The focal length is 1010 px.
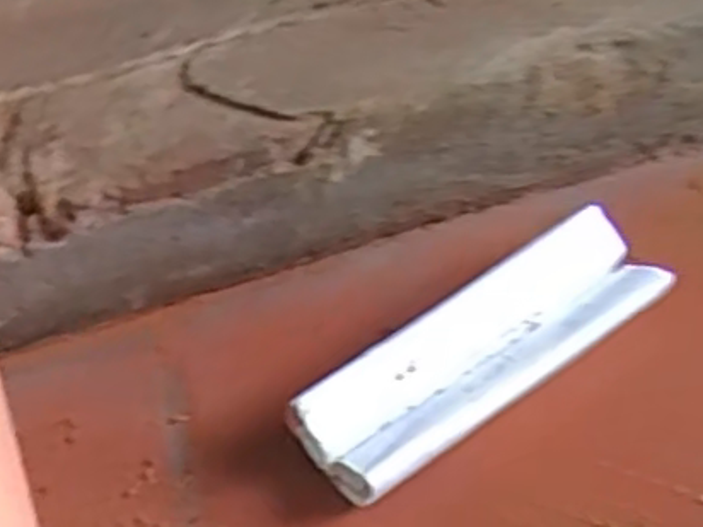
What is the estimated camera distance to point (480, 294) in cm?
54.9

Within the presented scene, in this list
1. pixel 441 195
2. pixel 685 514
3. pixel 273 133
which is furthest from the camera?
pixel 441 195

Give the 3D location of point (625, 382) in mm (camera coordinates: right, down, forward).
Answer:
(149, 65, 556)

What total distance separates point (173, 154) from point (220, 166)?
0.089 feet

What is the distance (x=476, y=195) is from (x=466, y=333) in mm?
137

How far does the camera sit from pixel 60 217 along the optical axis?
0.540 meters

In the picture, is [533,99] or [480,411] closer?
[480,411]

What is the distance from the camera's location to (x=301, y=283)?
2.033 ft

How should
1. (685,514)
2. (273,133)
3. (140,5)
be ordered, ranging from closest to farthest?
1. (685,514)
2. (273,133)
3. (140,5)

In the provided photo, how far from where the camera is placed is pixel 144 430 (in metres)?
0.543

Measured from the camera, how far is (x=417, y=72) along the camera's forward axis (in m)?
0.603

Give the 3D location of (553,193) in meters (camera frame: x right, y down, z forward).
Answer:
(0.133, -0.046, 0.674)

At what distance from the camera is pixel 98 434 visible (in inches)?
21.35

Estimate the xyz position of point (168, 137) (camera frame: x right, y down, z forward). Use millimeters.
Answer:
(-103, -71, 567)

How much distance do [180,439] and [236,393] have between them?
4.5cm

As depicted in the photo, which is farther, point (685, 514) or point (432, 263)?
point (432, 263)

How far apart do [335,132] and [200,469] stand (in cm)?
20.3

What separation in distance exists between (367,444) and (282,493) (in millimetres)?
53

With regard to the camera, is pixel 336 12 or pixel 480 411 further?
pixel 336 12

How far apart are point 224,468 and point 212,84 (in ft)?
0.738

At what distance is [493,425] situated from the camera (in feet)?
1.743

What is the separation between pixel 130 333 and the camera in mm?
589

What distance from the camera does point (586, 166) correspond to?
669mm
